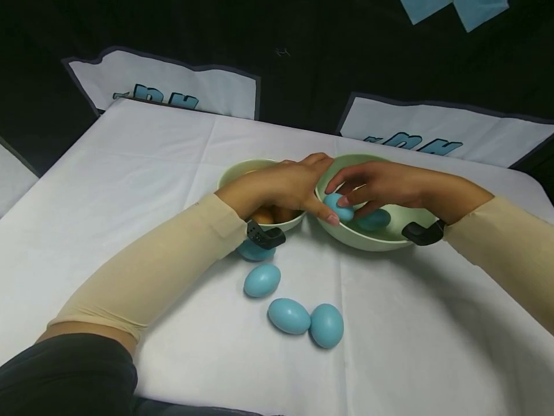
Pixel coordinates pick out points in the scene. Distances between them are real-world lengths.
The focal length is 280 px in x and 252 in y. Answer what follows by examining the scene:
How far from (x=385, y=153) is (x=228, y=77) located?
0.395 metres

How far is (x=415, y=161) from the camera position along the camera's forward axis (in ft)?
2.242

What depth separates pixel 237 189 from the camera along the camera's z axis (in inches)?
13.77

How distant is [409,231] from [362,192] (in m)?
0.089

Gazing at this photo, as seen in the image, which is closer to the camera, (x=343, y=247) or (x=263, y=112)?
(x=343, y=247)

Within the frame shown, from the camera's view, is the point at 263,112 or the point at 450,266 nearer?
the point at 450,266

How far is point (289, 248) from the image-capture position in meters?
0.466

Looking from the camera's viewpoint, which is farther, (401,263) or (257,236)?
(401,263)

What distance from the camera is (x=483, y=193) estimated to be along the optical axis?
0.341m

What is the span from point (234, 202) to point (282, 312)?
0.178 metres

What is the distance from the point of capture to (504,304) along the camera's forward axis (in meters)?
0.448

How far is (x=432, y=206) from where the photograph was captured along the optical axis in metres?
0.369

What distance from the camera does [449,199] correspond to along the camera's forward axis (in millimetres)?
346

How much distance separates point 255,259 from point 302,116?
38.5cm

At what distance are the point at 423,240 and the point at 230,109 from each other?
0.502m

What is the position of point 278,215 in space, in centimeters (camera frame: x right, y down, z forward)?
(0.2, 1.3, 44.8)

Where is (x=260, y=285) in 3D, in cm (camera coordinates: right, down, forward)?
(-2.3, 12.2, 39.4)

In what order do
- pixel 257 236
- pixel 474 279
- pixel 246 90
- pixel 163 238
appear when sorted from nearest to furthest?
pixel 163 238 → pixel 257 236 → pixel 474 279 → pixel 246 90

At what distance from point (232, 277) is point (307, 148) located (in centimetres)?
36.9

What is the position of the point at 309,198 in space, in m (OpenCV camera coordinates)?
(0.047, -0.016, 0.406)

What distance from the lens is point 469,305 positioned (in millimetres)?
444

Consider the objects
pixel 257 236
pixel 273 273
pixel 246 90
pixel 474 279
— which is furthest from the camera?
pixel 246 90

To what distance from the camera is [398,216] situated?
515 mm
